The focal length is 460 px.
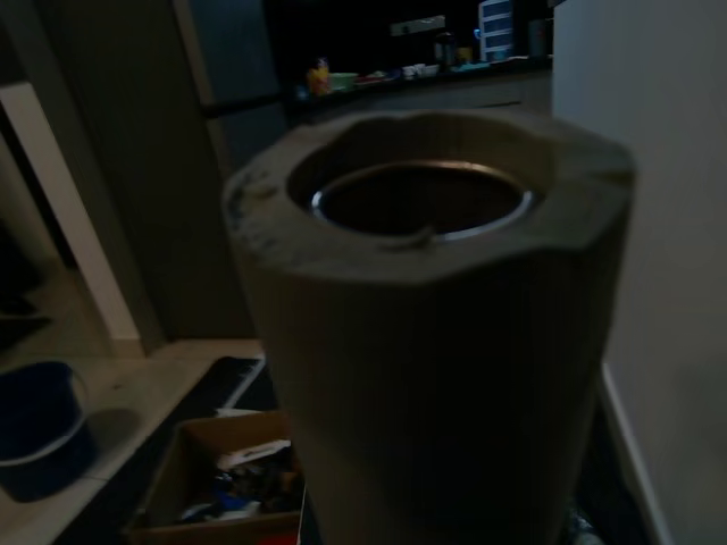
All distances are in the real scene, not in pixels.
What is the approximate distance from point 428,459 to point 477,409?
0.47 inches

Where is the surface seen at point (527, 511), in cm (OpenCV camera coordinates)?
(2.9, 4.4, 8.3)

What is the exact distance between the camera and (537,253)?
0.185 feet

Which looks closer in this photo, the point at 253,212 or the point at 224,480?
the point at 253,212

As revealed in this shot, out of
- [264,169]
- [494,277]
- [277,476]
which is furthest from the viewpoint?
[277,476]

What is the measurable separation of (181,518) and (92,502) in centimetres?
30.4

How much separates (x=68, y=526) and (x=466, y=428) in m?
1.403

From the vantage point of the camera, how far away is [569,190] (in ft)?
0.219

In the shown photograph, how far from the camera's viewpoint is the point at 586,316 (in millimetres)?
66

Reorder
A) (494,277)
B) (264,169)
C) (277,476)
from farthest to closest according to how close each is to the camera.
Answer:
(277,476) → (264,169) → (494,277)

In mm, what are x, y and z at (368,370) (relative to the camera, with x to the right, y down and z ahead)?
(1, 14, 63)

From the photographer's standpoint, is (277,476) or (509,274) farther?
(277,476)

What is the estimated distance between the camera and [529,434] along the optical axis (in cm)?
7.3

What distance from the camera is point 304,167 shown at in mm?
83

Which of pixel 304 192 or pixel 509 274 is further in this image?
pixel 304 192

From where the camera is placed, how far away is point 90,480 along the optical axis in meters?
1.229

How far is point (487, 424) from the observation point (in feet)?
0.226

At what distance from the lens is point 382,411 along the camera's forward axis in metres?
0.067

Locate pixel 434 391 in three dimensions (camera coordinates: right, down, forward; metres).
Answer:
(0.010, 0.017, 0.064)

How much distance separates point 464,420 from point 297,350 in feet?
0.087

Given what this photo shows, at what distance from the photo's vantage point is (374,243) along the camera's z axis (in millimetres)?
62

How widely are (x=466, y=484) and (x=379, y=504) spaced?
0.60 inches
